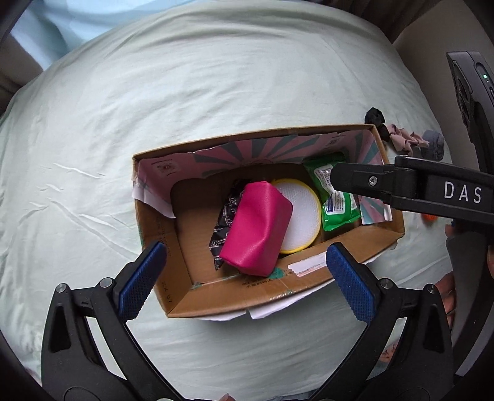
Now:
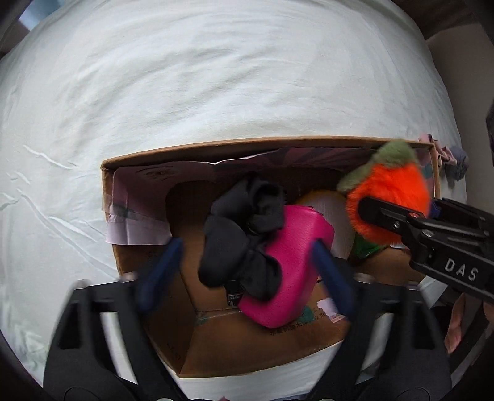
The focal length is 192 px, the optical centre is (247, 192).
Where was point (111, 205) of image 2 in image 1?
[137, 177]
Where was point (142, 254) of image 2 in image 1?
[152, 216]
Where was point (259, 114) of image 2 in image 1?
[232, 132]
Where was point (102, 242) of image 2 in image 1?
[123, 229]
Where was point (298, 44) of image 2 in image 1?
[261, 76]
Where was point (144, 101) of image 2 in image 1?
[153, 129]
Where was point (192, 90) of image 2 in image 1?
[185, 120]
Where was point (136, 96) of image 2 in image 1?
[148, 126]
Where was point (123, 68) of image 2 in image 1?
[136, 106]
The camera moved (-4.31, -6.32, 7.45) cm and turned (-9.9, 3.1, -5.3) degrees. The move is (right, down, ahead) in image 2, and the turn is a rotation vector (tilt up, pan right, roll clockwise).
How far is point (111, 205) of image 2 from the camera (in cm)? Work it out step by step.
Same point in image 1: (137, 177)
Lens distortion: too large to triangulate
Depth ≈ 9.4 cm
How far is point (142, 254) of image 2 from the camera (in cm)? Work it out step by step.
Same point in image 1: (152, 216)
Lens distortion: too large to triangulate
Depth ≈ 12.1 cm
